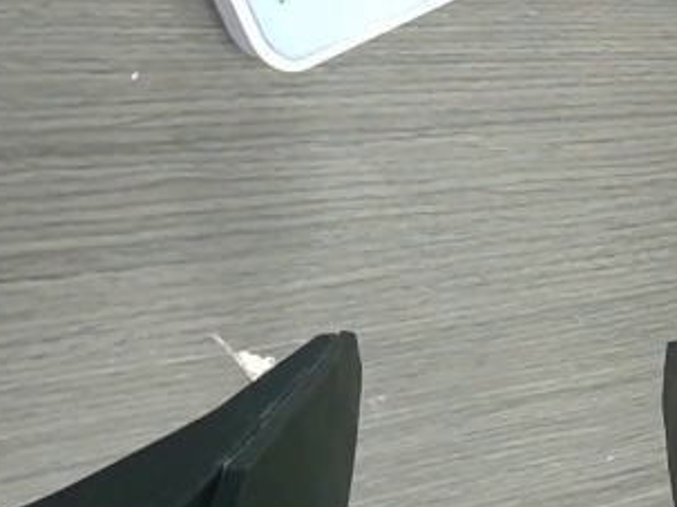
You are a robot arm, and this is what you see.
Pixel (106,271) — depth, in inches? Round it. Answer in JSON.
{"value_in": 10}
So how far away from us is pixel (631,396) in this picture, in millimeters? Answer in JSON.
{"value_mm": 320}
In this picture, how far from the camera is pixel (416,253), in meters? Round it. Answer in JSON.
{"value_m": 0.28}
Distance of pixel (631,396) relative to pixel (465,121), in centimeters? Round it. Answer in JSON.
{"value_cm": 11}
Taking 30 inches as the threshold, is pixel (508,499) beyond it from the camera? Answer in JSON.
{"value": false}
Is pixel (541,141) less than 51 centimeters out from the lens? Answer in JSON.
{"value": true}
